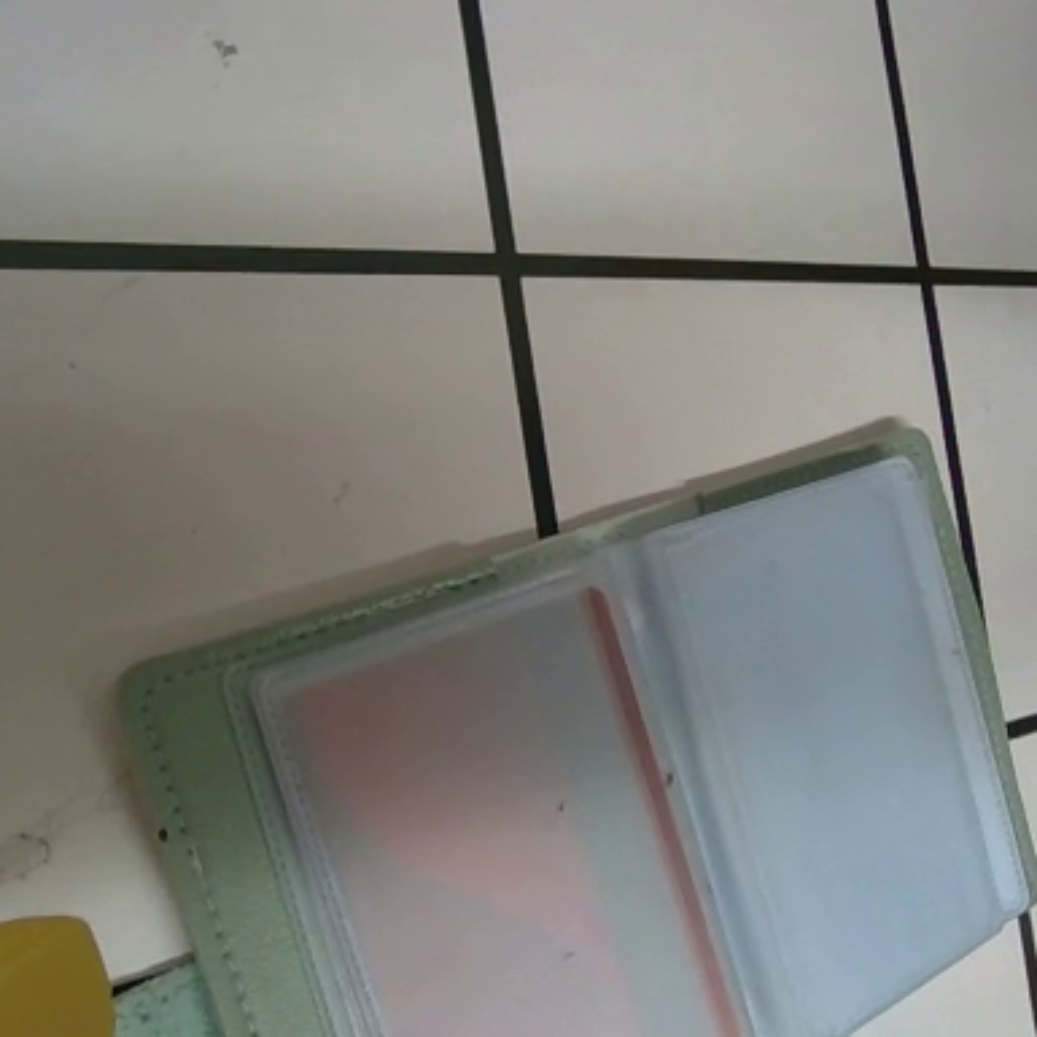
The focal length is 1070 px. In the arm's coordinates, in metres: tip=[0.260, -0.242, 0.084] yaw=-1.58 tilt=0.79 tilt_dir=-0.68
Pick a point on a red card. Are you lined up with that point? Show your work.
Red card: pixel (499, 874)
Where the gripper would land if lowered vertically: (365, 872)
Error right in the picture ≈ 0.021 m
Error up in the picture ≈ -0.002 m
Picture right, in the arm's axes = (cos(yaw), sin(yaw)) = (cos(-1.58), sin(-1.58)) = (-0.009, -1.000)
Picture up, in the arm's axes = (-sin(yaw), cos(yaw)) = (1.000, -0.009)
Move = error right * picture right + error up * picture up = 0.021 * (-0.009, -1.000) + (-0.002) * (1.000, -0.009) = (-0.002, -0.021) m
Goal = tip + move = (0.260, -0.242) + (-0.002, -0.021) = (0.258, -0.263) m
Length of the move = sqrt((-0.002)^2 + (-0.021)^2) = 0.021 m
Lined up (within 0.02 m)? 0.021 >= 0.02, so no
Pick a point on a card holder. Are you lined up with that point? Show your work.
Card holder: pixel (591, 847)
Where the gripper would land if lowered vertically: (365, 872)
Error right in the picture ≈ 0.037 m
Error up in the picture ≈ 0.001 m
Picture right, in the arm's axes = (cos(yaw), sin(yaw)) = (cos(-1.58), sin(-1.58)) = (-0.009, -1.000)
Picture up, in the arm's axes = (-sin(yaw), cos(yaw)) = (1.000, -0.009)
Move = error right * picture right + error up * picture up = 0.037 * (-0.009, -1.000) + 0.001 * (1.000, -0.009) = (0.001, -0.037) m
Goal = tip + move = (0.260, -0.242) + (0.001, -0.037) = (0.261, -0.279) m
Length of the move = sqrt(0.001^2 + (-0.037)^2) = 0.037 m
Lined up (within 0.02 m)? 0.037 >= 0.02, so no
